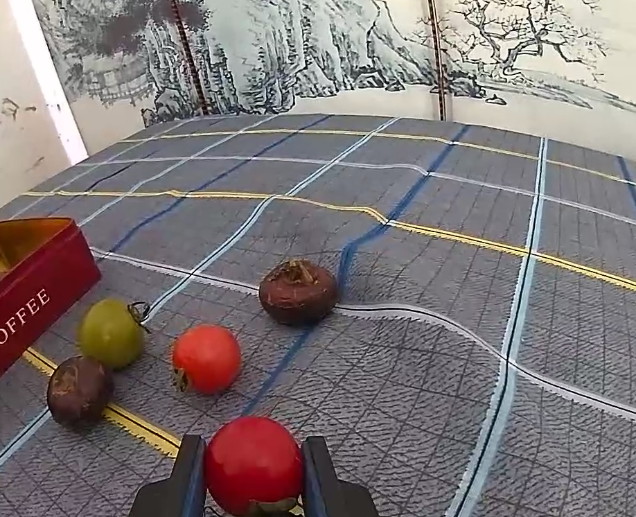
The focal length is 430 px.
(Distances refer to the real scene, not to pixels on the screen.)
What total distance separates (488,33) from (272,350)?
615 mm

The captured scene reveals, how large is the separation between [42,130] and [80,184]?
0.758 meters

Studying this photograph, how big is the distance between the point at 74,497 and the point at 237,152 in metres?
0.453

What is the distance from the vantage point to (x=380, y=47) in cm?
66.2

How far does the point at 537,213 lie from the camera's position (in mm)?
310

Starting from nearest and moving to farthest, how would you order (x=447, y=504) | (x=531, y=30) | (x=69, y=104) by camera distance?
(x=447, y=504) < (x=531, y=30) < (x=69, y=104)

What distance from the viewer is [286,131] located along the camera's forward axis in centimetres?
57.7

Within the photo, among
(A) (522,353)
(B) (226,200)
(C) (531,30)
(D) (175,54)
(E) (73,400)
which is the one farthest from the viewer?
(D) (175,54)

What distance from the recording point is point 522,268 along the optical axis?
0.249 m

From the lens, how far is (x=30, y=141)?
102.7 centimetres

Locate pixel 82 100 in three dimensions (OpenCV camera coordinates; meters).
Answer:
(-0.623, -0.472, 1.005)

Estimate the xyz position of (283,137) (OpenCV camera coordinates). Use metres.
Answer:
(-0.042, -0.162, 0.553)

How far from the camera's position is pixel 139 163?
564 mm

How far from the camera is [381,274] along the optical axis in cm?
22.8

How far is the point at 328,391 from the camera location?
17.4 centimetres

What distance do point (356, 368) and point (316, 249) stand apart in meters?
0.102

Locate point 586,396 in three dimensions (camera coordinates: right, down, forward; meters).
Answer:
(0.127, 0.055, 0.161)

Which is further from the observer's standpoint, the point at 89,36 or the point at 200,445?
the point at 89,36

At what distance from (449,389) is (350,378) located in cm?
4.4

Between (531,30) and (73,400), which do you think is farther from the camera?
(531,30)

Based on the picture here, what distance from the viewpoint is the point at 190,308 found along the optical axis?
9.70 inches

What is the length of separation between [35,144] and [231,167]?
96.4 cm
